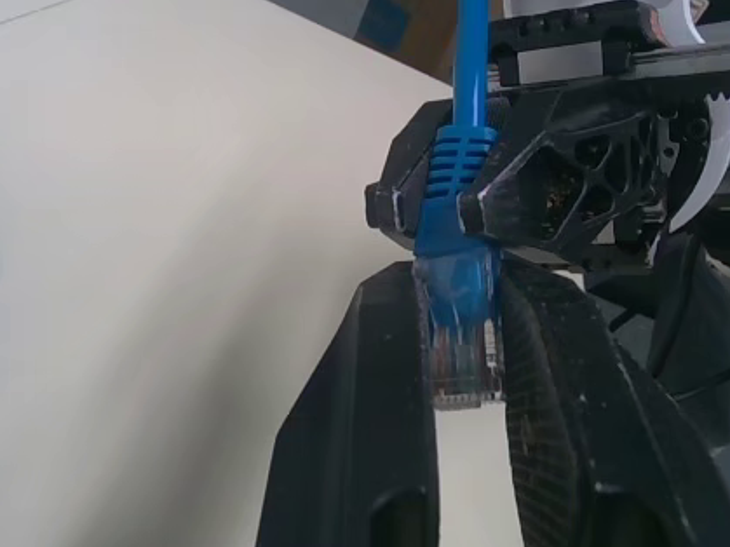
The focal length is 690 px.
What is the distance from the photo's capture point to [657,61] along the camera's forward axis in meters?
0.130

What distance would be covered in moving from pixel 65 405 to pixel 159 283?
0.075 metres

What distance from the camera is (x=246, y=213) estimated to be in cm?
36.0

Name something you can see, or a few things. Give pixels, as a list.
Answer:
- blue cable (455,176)

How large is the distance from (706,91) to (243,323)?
0.214 metres

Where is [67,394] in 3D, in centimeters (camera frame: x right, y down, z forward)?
(-9.9, 4.0, 23.6)

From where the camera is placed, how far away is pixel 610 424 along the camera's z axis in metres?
0.063

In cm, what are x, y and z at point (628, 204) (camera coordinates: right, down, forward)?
(5.4, -1.4, 13.8)

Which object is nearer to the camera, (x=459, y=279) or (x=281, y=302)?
(x=459, y=279)

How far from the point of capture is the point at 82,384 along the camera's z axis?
24.2cm

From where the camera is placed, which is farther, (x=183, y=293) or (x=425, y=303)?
(x=183, y=293)

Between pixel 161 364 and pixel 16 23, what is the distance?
27.9 centimetres

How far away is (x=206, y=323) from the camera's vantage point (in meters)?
0.289

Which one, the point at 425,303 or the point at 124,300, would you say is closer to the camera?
the point at 425,303

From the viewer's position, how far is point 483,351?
9.2 cm

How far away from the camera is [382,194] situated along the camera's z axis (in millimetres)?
117

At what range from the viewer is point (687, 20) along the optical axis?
14.6cm

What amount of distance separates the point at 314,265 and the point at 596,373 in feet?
0.930
